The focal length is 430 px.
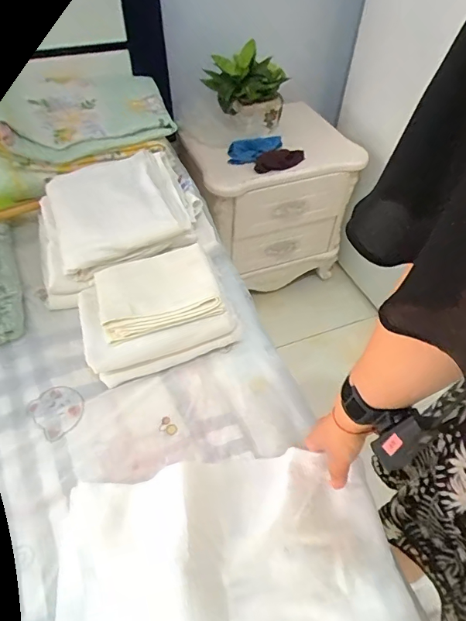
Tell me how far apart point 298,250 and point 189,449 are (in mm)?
862

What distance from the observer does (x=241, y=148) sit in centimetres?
110.6

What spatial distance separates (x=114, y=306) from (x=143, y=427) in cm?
18.0

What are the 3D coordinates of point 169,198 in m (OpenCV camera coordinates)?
(-0.114, -0.201, 0.781)

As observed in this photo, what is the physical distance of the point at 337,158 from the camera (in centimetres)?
116.0

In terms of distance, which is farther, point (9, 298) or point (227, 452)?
point (9, 298)

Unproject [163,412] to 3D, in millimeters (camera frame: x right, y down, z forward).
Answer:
(-101, 148, 632)

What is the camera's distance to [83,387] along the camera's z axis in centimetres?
66.5

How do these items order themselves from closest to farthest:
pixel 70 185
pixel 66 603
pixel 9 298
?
pixel 66 603
pixel 9 298
pixel 70 185

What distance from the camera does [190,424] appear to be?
627 millimetres

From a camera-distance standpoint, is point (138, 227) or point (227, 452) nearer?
point (227, 452)

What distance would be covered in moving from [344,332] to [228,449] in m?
0.87

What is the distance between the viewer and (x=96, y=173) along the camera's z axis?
0.78 m

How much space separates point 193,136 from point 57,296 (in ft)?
2.00

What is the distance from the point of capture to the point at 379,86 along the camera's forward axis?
4.239ft

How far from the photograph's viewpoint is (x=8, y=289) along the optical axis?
0.72 meters

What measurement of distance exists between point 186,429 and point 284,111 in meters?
0.89

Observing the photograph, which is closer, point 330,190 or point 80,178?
point 80,178

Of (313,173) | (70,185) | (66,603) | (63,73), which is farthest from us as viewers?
(313,173)

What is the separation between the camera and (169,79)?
108.5 cm

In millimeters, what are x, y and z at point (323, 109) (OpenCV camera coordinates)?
(260, -580, 1254)

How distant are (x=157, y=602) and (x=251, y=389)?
29.7 centimetres

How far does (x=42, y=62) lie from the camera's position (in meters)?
0.90
